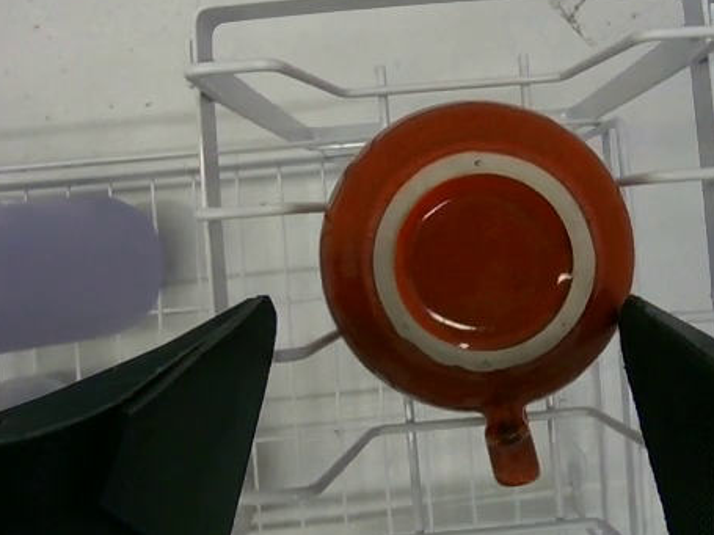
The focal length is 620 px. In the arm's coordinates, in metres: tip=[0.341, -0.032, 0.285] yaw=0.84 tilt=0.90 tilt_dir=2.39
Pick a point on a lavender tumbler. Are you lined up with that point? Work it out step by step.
Lavender tumbler: pixel (55, 270)
Spot straight below the gripper: (441, 287)
Error right in the image ≈ -0.179 m
Error up in the image ≈ -0.005 m, ignoring height (the point only appears above the landing spot because of the viewpoint)
Image right, in the arm's axes = (cos(yaw), sin(yaw)) = (cos(0.84), sin(0.84)) = (0.667, 0.745)
Image up, in the arm's axes = (-sin(yaw), cos(yaw)) = (-0.745, 0.667)
Move = error right × image right + error up × image up = -0.179 × (0.667, 0.745) + (-0.005) × (-0.745, 0.667) = (-0.116, -0.137) m
Goal = tip + move = (0.341, -0.032) + (-0.116, -0.137) = (0.225, -0.169) m
Distance to move = √((-0.116)² + (-0.137)²) = 0.180 m
Lined up (within 0.02 m)? 0.180 ≥ 0.02, so no
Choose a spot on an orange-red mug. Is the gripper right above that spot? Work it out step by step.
Orange-red mug: pixel (477, 239)
Spot straight below the gripper: (441, 287)
Error right in the image ≈ 0.008 m
Error up in the image ≈ 0.012 m
Image right, in the arm's axes = (cos(yaw), sin(yaw)) = (cos(0.84), sin(0.84)) = (0.667, 0.745)
Image up, in the arm's axes = (-sin(yaw), cos(yaw)) = (-0.745, 0.667)
Move = error right × image right + error up × image up = 0.008 × (0.667, 0.745) + 0.012 × (-0.745, 0.667) = (-0.004, 0.014) m
Goal = tip + move = (0.341, -0.032) + (-0.004, 0.014) = (0.337, -0.018) m
Distance to move = √((-0.004)² + 0.014²) = 0.015 m
Lined up (within 0.02 m)? 0.015 < 0.02, so yes
